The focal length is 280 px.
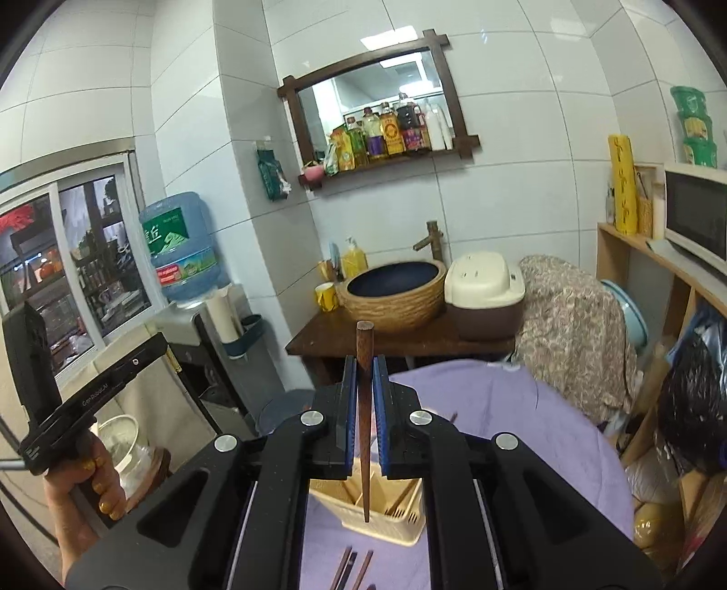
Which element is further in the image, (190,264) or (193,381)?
(193,381)

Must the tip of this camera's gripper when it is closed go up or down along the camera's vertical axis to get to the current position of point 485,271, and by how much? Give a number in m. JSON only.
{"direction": "up", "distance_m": 0.097}

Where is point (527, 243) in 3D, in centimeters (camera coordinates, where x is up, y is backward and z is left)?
(20.5, -99.6, -67.1)

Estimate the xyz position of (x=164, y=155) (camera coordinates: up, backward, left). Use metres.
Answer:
(0.617, -0.904, 0.894)

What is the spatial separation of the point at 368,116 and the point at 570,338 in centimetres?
102.6

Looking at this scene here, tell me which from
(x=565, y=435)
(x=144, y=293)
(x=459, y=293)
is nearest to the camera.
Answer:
(x=565, y=435)

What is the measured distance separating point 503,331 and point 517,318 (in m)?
0.06

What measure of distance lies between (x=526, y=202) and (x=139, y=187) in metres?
1.62

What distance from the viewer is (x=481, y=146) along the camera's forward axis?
0.90 meters

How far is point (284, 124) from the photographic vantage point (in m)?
1.06

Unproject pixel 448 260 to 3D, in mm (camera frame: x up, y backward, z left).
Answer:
(140, -1142, -357)

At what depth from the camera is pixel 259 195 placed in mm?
929

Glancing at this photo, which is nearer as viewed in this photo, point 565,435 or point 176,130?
point 565,435

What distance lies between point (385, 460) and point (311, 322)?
110.1 cm

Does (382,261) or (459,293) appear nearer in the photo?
(459,293)

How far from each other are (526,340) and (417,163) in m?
0.77

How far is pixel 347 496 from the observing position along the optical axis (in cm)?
35.0

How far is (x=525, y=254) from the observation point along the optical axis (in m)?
1.02

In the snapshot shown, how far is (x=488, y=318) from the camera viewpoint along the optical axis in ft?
2.22

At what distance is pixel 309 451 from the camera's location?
6.8 centimetres

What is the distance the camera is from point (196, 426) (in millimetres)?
1020

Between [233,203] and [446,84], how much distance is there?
0.91 m

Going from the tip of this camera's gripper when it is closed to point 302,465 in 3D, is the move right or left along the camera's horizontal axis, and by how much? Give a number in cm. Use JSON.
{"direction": "left", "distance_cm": 1.7}

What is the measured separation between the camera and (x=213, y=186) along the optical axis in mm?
884

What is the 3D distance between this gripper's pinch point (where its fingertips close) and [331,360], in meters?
0.95

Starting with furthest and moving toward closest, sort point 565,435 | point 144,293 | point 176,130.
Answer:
point 144,293, point 176,130, point 565,435

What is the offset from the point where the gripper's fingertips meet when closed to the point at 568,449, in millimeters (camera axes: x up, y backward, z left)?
(-242, -209, -361)
